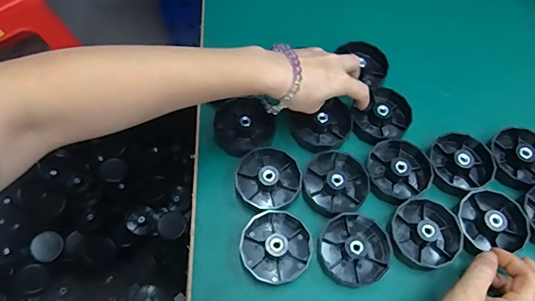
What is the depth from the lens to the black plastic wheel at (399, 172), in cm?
41.6
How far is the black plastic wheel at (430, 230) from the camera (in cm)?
38.7
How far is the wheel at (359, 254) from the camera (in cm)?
37.9
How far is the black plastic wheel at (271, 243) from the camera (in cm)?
37.8
